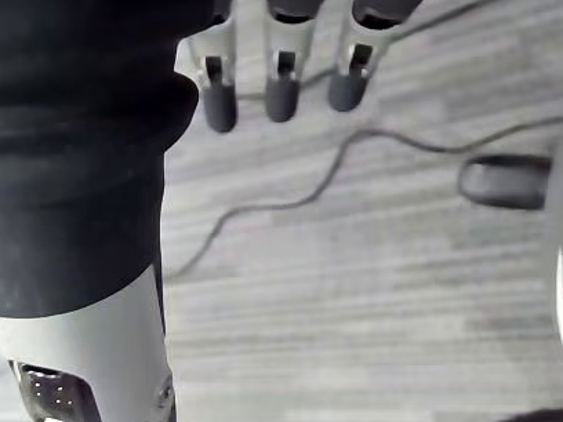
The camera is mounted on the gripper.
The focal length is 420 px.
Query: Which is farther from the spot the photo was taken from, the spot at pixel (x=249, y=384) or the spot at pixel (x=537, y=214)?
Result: spot at pixel (x=249, y=384)
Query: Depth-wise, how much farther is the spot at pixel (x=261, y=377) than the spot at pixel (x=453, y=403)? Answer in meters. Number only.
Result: 0.109
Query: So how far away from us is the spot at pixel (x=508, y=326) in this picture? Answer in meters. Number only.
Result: 0.565
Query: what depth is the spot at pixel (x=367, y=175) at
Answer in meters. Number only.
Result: 0.633
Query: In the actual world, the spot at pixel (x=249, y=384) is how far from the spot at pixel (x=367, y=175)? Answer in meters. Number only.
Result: 0.393
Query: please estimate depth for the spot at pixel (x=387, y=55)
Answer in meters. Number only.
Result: 0.619
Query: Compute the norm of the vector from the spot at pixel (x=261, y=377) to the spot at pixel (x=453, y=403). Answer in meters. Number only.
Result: 0.292
